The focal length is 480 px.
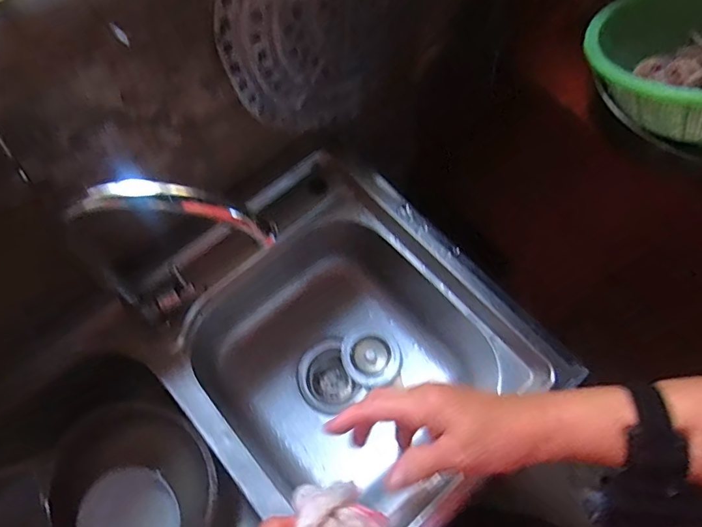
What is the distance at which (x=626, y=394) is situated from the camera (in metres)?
0.35

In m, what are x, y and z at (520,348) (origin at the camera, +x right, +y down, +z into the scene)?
(0.196, 0.100, 0.583)

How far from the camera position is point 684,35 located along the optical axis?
0.68 m

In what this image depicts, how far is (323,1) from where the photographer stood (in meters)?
0.46

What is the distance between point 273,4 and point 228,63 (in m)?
0.07

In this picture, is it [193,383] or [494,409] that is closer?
[494,409]

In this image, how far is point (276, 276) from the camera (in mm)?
749

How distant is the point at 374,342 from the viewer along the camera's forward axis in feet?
2.40

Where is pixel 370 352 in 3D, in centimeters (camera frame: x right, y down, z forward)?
(2.8, 13.3, 72.0)

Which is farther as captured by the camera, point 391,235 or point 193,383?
point 391,235

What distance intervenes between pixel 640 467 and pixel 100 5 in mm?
491

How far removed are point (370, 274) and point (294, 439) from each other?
26.4 centimetres

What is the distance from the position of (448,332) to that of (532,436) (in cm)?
35.5

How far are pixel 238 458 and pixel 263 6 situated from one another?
1.508 ft

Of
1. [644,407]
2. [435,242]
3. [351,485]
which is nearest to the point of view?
[644,407]

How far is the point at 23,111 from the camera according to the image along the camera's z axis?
1.102 ft

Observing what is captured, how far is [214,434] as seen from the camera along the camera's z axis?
53.1 cm

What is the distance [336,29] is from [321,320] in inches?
16.22

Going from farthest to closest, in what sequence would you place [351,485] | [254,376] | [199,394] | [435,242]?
1. [254,376]
2. [435,242]
3. [199,394]
4. [351,485]

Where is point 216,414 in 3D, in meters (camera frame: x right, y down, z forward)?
(-0.156, 0.175, 0.541)

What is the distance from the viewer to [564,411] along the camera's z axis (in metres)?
0.35

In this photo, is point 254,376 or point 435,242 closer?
point 435,242

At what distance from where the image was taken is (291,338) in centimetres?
72.7
